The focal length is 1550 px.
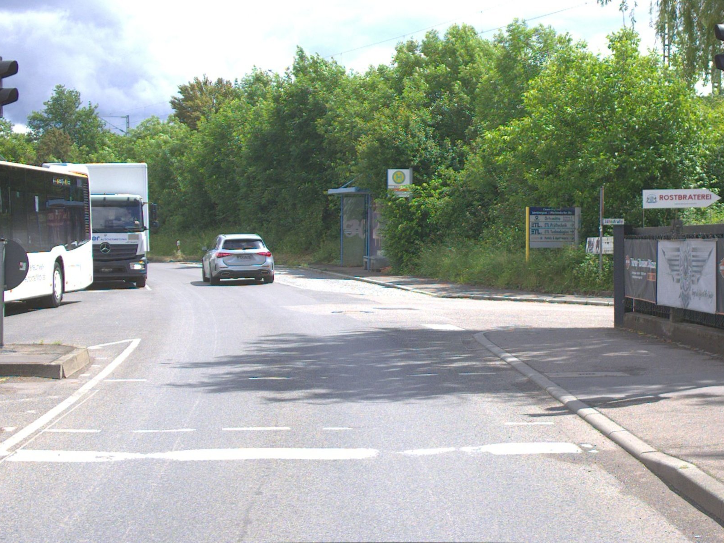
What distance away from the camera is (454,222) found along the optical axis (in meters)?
48.1

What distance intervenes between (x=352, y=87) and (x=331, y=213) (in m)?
5.38

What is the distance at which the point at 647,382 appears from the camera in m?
14.3

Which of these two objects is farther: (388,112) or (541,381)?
(388,112)

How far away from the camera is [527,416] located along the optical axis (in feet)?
40.8

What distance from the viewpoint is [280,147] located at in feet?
224

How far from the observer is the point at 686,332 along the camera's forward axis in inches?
726

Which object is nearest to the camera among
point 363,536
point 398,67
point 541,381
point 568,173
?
point 363,536

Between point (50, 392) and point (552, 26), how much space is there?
33.1 metres

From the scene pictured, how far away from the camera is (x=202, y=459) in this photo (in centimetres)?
1035

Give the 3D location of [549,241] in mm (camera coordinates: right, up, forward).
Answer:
(4896, 763, 40393)

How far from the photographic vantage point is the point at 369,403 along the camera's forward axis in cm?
1352

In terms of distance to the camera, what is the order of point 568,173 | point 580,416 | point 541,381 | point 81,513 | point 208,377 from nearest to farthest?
1. point 81,513
2. point 580,416
3. point 541,381
4. point 208,377
5. point 568,173

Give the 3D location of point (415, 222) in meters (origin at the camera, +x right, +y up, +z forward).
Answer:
(1.72, 1.56, 49.85)

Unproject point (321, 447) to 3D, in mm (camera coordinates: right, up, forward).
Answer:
(-288, -1226, 10869)

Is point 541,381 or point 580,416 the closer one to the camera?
point 580,416

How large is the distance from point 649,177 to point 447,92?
14.3 m

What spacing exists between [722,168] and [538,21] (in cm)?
759

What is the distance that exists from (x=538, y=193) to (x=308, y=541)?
3551 centimetres

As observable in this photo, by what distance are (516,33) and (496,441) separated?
46.2 m

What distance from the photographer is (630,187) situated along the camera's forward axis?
40.3m

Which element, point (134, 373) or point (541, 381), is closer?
point (541, 381)

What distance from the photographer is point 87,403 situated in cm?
1383
